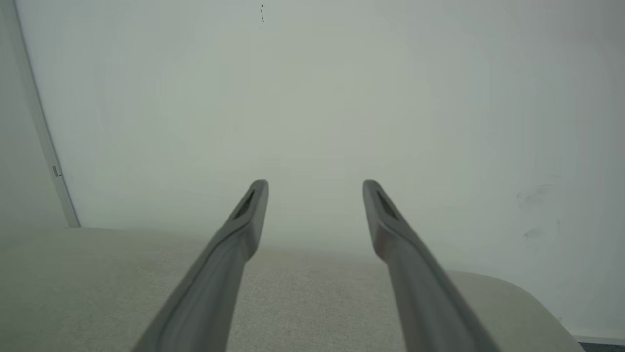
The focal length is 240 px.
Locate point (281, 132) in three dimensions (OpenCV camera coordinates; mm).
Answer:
(-74, -99, 601)

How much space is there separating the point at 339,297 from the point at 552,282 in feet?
1.939

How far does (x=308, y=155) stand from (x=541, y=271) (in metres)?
0.645

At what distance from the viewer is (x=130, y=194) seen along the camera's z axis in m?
0.751

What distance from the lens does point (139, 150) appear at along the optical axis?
0.699 meters

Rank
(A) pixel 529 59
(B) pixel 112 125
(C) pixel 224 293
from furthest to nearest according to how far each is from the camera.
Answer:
1. (B) pixel 112 125
2. (A) pixel 529 59
3. (C) pixel 224 293

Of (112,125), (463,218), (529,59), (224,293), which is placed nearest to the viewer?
(224,293)

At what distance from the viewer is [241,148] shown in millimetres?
634

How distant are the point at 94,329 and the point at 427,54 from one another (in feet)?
2.414

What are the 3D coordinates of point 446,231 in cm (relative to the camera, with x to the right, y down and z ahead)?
(33.2, 14.8, 58.5)

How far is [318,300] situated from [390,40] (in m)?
0.521

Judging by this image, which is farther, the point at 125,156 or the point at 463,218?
the point at 125,156

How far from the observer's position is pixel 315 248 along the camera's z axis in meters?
0.665

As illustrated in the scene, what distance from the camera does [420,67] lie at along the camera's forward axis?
19.96 inches

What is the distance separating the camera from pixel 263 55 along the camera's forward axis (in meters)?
0.563

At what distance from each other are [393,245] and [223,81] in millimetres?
624

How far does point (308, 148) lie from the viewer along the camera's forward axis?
0.598m

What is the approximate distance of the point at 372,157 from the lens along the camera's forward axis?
1.879 ft

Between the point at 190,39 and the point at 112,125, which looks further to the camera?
the point at 112,125

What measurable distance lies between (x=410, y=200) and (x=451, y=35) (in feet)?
1.189

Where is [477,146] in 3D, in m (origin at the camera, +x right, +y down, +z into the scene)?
(0.368, -0.056, 0.523)

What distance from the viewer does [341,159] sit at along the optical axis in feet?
1.932

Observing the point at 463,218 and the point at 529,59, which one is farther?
the point at 463,218
